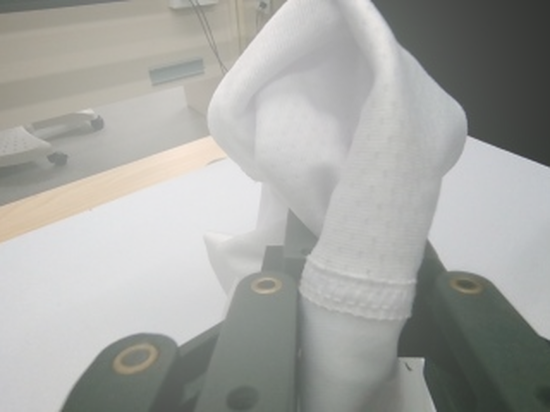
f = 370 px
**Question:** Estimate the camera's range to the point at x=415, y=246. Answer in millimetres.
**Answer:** 71 millimeters

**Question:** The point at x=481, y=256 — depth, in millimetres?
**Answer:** 282 millimeters

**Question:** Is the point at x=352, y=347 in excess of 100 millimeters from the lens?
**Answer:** No

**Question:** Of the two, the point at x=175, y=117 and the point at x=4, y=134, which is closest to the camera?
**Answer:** The point at x=4, y=134

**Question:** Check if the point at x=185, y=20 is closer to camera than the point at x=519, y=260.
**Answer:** No

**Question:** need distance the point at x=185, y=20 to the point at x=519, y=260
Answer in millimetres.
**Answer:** 1426 millimeters

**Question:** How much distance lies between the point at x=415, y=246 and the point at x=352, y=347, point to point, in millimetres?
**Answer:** 23 millimeters

